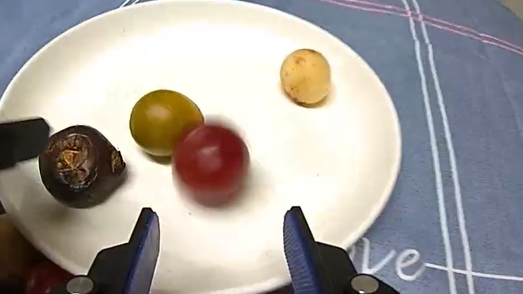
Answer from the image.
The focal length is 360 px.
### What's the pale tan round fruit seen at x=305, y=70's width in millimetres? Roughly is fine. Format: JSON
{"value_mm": 35}

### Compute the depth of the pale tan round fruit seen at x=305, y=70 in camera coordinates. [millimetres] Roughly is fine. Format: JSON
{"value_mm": 234}

